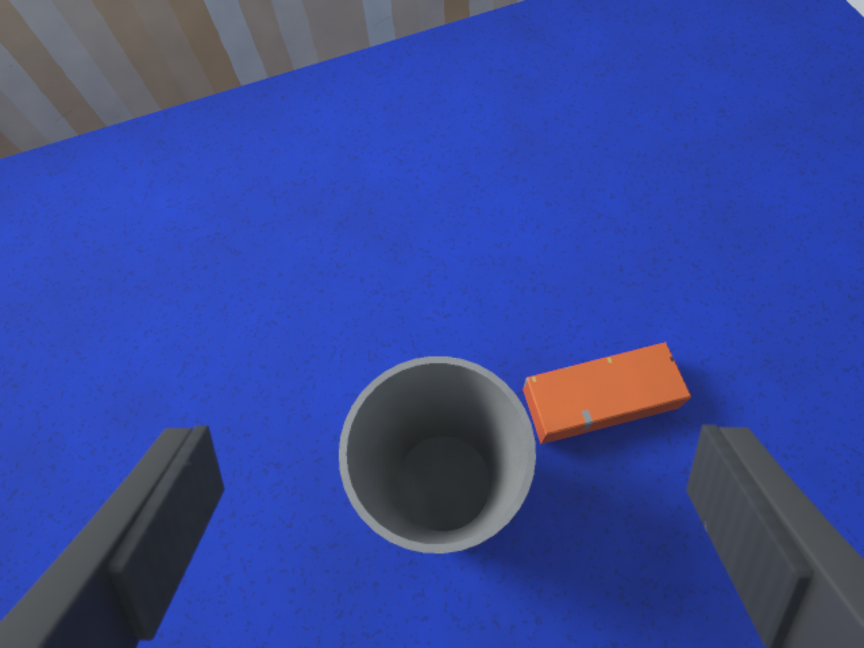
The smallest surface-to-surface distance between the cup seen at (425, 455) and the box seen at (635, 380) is 1.0 inches.
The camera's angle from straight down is 25 degrees.
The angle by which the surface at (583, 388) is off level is 0 degrees.
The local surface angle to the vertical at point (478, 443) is 10 degrees.
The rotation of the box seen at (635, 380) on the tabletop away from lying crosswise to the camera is 14 degrees.
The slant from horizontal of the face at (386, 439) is 82 degrees.
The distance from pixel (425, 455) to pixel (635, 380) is 4.4 inches.
